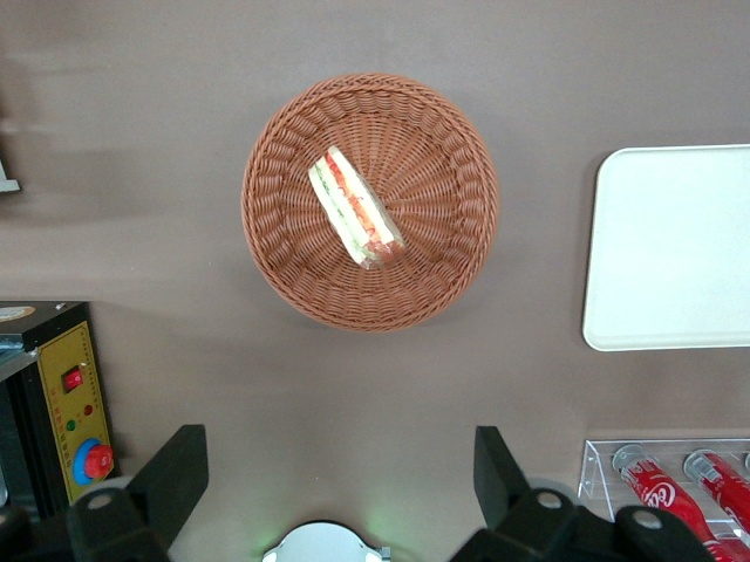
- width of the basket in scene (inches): 11.5
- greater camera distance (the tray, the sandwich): tray
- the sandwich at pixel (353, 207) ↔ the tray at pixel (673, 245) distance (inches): 16.6
